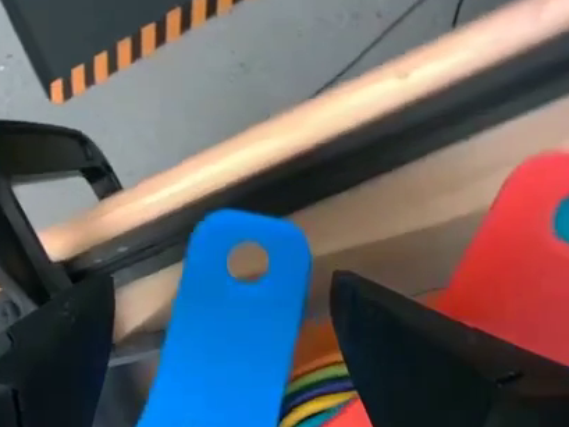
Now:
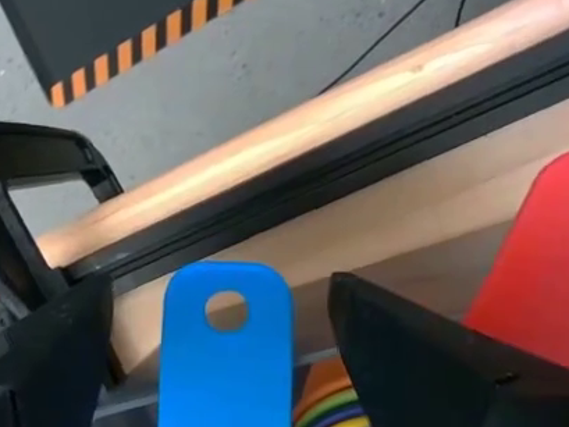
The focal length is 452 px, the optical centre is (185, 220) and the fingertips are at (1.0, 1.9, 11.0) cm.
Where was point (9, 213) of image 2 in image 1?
[12, 209]
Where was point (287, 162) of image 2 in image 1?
[282, 163]
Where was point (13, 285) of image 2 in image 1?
[16, 278]
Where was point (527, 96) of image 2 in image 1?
[504, 103]
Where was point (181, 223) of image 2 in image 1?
[180, 218]
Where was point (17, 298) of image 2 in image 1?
[20, 290]
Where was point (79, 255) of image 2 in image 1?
[81, 249]
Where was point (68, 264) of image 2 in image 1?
[70, 259]
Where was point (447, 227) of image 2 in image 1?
[427, 221]
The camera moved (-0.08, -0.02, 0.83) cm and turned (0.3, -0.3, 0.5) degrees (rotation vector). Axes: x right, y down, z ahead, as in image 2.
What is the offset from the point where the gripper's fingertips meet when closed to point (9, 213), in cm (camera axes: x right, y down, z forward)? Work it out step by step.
Same point in image 1: (12, 209)
Lens distortion: small
Without the rotation = (12, 209) rotated by (-0.3, 0.3, -0.5) degrees = (15, 213)
Shift in x = 15 − 9 = 6 px, too small to triangulate
Estimated depth ≈ 17.9 cm
Right of the camera = (x − centre x) × depth / focal length = (9 − 185) × 17.9 / 452 = -7.0 cm
Down from the camera = (y − centre y) × depth / focal length = (213 − 220) × 17.9 / 452 = -0.3 cm
From the fingertips = (right, down, depth) − fingertips = (-7.0, -0.3, 17.9) − (1.0, 1.9, 11.0) = (-8.0, -2.2, 6.9) cm
Between the fingers? no
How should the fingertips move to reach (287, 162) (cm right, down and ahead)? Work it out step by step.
Same point in image 1: (282, 163)
Lens distortion: small
Without the rotation = (282, 163) rotated by (-0.3, 0.3, -0.5) degrees = (284, 164)
Shift in x = 284 − 287 = -3 px, too small to triangulate
Estimated depth ≈ 16.1 cm
Right of the camera = (x − centre x) × depth / focal length = (287 − 185) × 16.1 / 452 = 3.6 cm
Down from the camera = (y − centre y) × depth / focal length = (162 − 220) × 16.1 / 452 = -2.1 cm
From the fingertips = (right, down, depth) − fingertips = (3.6, -2.1, 16.1) − (1.0, 1.9, 11.0) = (2.6, -4.0, 5.1) cm
Between the fingers? no
